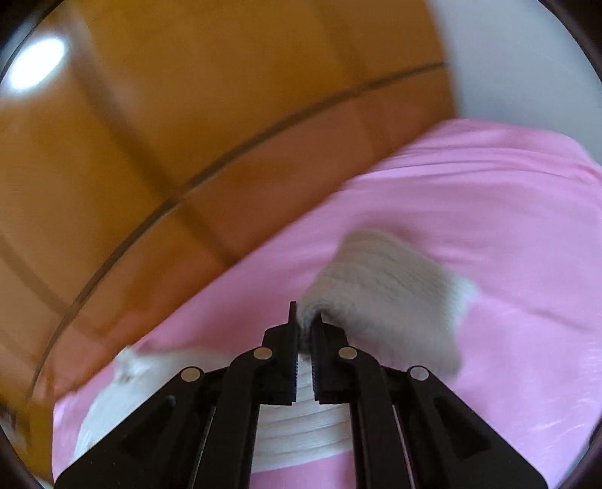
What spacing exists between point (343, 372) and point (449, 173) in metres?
0.378

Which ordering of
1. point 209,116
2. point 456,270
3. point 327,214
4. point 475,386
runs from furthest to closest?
point 327,214
point 209,116
point 456,270
point 475,386

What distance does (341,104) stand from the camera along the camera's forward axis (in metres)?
0.337

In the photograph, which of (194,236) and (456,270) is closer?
(456,270)

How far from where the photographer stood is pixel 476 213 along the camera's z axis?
0.243m

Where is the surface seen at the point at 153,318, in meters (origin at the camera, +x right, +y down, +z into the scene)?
(-0.344, 0.160, 0.458)

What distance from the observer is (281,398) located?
0.214 ft

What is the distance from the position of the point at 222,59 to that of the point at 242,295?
0.352 metres

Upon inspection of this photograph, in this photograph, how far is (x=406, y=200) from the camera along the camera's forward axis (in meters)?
0.325

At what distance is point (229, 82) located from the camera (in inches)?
10.00

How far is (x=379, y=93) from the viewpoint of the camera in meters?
0.342

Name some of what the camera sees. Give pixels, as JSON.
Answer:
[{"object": "white wall", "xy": [507, 56]}]

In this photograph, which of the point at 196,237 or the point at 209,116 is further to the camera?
the point at 196,237

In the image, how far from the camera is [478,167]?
11.18 inches

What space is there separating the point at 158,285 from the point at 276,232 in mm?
273

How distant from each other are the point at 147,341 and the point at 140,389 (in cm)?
12.4

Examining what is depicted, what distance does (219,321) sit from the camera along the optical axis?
12.92 inches

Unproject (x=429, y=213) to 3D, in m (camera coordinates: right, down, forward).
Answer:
(0.183, -0.052, 0.287)
